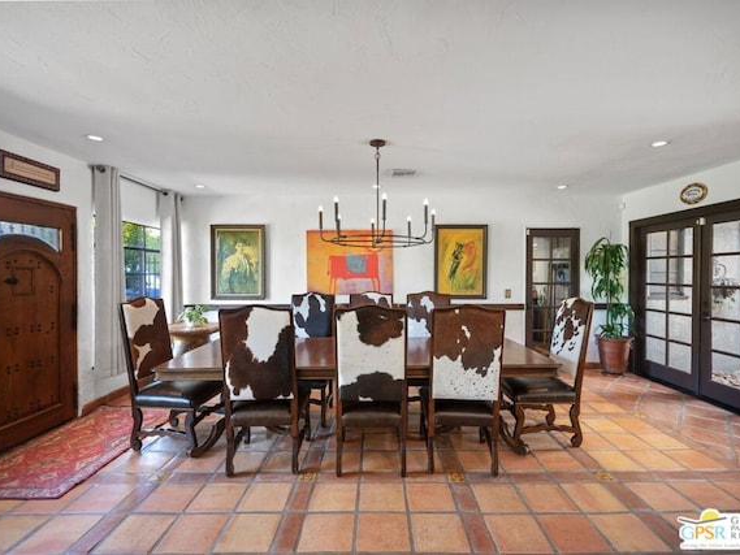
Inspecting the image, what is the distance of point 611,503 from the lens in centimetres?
208

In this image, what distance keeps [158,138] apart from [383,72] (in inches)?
76.9

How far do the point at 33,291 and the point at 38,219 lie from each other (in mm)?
582

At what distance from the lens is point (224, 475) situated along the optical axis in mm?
2479

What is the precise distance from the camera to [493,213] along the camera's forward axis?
16.3 feet

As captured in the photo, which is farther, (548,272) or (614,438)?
(548,272)

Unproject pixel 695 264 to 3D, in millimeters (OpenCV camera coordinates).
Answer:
(3379, -135, 3848)

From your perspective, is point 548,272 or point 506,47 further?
point 548,272

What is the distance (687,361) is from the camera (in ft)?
13.1

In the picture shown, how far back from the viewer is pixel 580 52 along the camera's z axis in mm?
1690

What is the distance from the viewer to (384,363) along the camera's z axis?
230cm

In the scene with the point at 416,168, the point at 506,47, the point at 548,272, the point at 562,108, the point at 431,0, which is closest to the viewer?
the point at 431,0

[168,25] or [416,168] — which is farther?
[416,168]

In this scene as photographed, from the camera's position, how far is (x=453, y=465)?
8.29ft

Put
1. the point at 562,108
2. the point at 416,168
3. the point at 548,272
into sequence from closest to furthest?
1. the point at 562,108
2. the point at 416,168
3. the point at 548,272

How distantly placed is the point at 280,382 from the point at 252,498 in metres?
0.65

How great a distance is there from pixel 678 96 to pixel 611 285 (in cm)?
312

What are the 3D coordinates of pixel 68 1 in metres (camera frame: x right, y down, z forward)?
(-1.11, -1.02, 1.44)

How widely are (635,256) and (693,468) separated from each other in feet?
9.87

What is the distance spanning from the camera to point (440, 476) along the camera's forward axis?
7.87ft

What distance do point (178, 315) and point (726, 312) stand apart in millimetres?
5973

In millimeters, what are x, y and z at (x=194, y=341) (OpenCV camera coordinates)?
(-1896, 691, 4185)

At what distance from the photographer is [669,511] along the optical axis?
2006 millimetres
